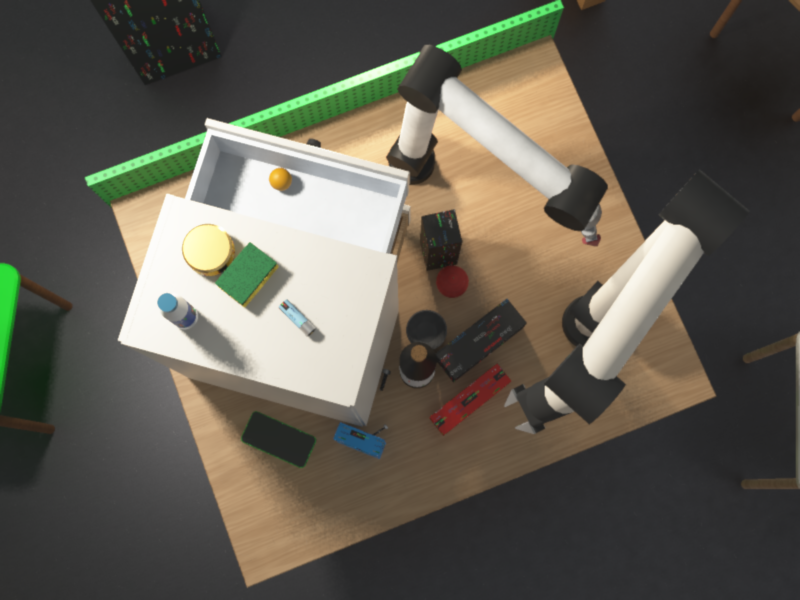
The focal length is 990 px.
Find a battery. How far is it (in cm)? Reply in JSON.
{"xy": [296, 317], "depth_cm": 164.7}
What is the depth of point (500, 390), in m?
2.171
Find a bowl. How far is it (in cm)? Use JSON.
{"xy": [426, 328], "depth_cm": 219.5}
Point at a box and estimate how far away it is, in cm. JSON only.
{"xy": [359, 440], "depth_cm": 198.8}
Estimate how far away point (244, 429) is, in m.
2.153
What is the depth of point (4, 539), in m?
2.938
